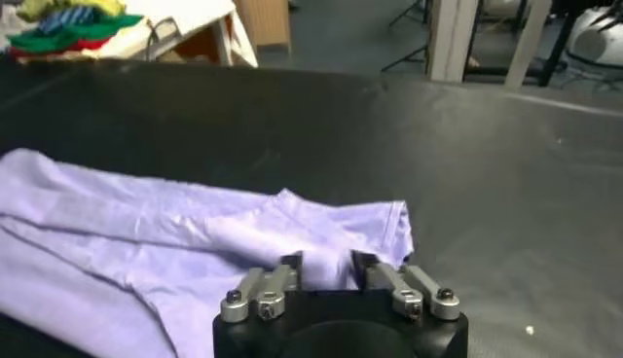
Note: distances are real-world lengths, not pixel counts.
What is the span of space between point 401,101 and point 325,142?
15.5 cm

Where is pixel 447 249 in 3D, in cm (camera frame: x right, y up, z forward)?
(13.1, -6.3, 31.2)

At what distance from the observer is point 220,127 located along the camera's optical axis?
0.501m

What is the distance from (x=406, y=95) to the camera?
1.710 ft

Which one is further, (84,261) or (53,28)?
(53,28)

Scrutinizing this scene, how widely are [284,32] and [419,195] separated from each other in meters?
2.641

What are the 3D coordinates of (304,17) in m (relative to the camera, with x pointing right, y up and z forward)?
(-0.103, 1.844, 3.514)

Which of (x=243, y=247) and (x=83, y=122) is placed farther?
(x=83, y=122)

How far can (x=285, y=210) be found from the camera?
33.4cm

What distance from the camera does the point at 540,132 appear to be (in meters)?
0.427

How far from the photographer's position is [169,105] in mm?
568

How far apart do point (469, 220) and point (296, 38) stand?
3.063 m

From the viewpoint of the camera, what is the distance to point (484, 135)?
0.432 metres

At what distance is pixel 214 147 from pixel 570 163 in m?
0.461

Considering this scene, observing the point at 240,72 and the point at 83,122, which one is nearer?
the point at 83,122

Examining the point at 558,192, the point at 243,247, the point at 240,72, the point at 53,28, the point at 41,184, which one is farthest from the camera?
the point at 53,28

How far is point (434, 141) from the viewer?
43.3cm

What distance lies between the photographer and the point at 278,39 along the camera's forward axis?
8.871ft

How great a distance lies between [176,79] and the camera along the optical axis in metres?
0.643

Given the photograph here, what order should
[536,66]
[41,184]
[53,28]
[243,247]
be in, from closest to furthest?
1. [243,247]
2. [41,184]
3. [53,28]
4. [536,66]

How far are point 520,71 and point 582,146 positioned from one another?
1.089 m

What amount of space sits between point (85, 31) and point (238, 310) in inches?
36.51

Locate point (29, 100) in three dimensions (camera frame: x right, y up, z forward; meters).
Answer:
(-0.566, 0.167, 0.633)
